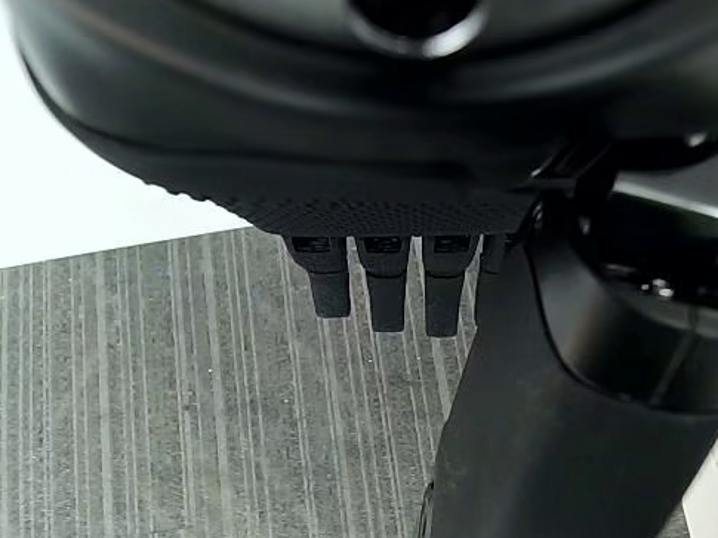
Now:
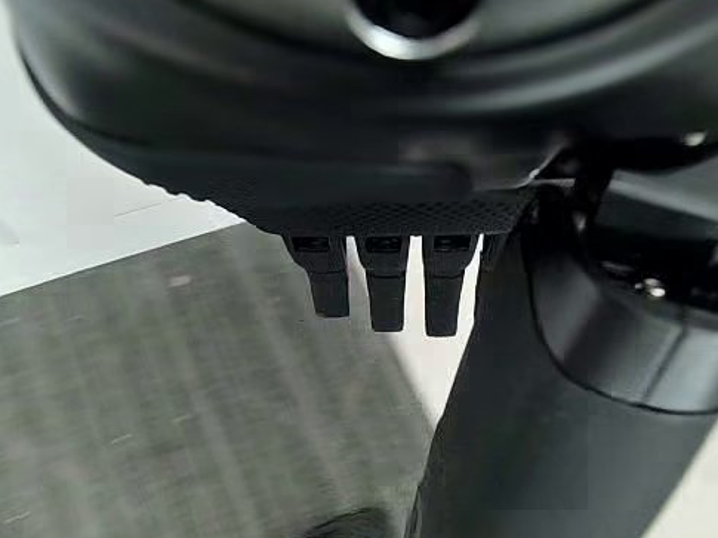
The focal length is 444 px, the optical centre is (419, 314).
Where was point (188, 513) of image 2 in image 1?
[408, 442]
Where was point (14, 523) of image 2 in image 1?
[278, 406]
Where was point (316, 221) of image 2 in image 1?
on the gripper
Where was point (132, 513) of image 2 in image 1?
[364, 427]
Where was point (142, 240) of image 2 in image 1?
hidden
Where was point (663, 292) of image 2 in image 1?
on the gripper
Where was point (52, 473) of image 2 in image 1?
[312, 374]
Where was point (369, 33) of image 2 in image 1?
moved
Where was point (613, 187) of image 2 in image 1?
on the gripper
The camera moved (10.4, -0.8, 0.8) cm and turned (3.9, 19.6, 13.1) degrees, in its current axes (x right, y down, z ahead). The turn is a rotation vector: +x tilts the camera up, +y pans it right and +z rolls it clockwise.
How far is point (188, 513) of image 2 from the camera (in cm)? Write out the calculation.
Same point in image 1: (408, 442)
Lens distortion: small
With the camera's turn undone = (408, 442) rotated by (-3.9, -19.6, -13.1) degrees = (284, 502)
Parallax in x = 284 - 188 = 96 px
Pixels from centre = 284 - 419 = -135 px
Depth = (focal length * move right - pixels from centre * move ahead) / parallax = (444 * 10.4 - (-135) * 0.8) / 96 = (4617.6 - (-108)) / 96 = 4725.6 / 96 = 49.2 cm
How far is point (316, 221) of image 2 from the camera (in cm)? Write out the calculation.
Same point in image 1: it moves with the camera, so can't triangulate
Depth ~ 8.6 cm
